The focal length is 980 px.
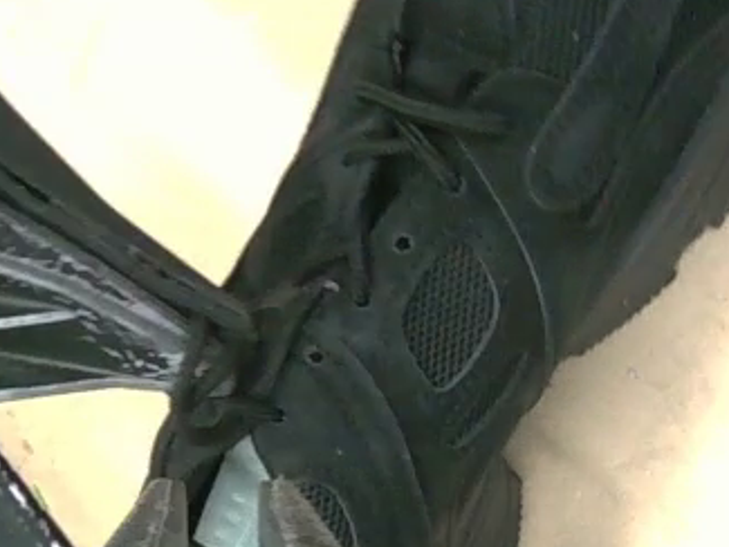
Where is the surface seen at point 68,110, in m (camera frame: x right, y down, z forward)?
(-0.122, -0.066, 0.396)

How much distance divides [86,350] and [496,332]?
0.09m

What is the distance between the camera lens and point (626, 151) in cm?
20.8

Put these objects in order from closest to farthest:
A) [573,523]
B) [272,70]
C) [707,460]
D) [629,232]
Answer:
[629,232], [707,460], [573,523], [272,70]

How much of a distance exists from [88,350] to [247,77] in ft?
0.52

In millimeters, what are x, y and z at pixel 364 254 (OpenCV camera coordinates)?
(-1, -4, 214)

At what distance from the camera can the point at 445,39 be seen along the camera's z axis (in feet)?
0.71

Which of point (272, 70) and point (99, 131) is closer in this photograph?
point (272, 70)

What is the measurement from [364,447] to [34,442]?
10.64 inches

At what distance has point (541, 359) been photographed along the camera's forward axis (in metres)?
0.22

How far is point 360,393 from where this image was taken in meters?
0.21

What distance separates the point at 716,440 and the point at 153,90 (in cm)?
22.9

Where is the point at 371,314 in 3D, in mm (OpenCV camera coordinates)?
(1, 9, 212)

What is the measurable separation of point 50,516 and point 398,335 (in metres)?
0.28

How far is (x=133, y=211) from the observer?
0.38m

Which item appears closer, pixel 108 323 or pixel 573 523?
pixel 108 323

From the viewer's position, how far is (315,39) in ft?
1.05

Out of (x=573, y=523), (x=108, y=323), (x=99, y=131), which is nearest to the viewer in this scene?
(x=108, y=323)

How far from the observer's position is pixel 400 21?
218 mm

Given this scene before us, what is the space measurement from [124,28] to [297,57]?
0.09 m

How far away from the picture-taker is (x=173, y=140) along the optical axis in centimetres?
36.1

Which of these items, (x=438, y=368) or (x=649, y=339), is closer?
(x=438, y=368)

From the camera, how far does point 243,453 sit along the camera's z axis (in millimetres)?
212
